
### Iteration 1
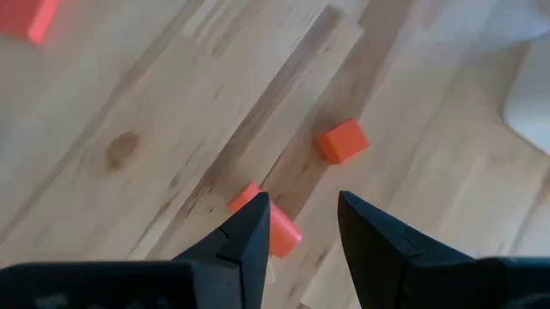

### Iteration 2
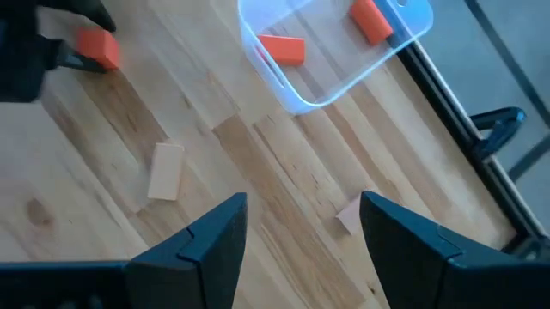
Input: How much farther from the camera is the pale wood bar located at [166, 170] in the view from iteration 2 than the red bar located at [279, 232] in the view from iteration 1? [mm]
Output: 89 millimeters
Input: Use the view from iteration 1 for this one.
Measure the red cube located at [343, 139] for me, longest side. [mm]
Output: 45 millimeters
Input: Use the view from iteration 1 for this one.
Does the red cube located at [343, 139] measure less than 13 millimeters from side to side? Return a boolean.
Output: False
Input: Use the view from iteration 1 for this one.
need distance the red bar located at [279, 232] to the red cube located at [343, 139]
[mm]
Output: 94 millimeters
